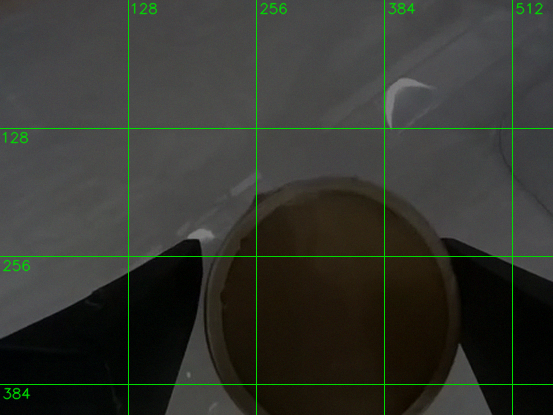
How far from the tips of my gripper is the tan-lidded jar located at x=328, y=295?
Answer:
24mm
